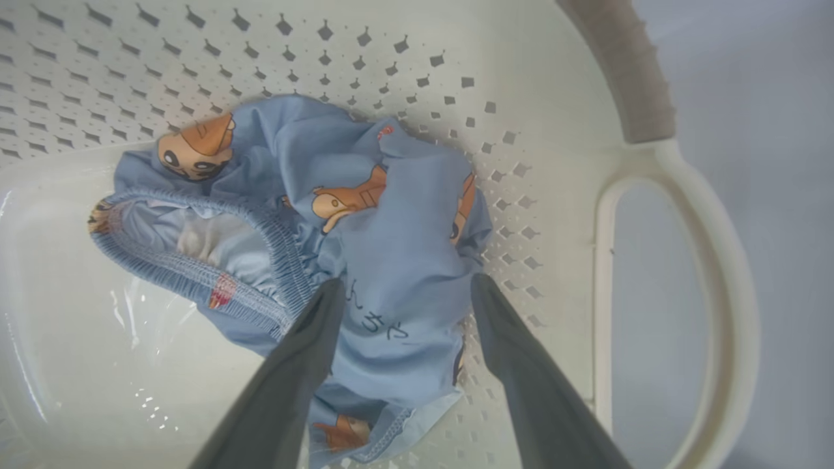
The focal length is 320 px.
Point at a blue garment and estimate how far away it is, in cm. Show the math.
Position in the image: (279, 199)
Endpoints: (205, 122), (454, 381)
Size in pixels = sqrt((454 - 205)^2 + (381 - 122)^2) = 359 px
Real size: about 16.5 cm
Depth = focal length * real size / size in pixels = 320 * 16.5 / 359 = 14.7 cm
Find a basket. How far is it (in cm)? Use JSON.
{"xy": [519, 82], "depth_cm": 10.0}
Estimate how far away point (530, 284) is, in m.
0.13
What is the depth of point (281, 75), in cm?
12.3
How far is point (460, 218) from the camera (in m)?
0.13
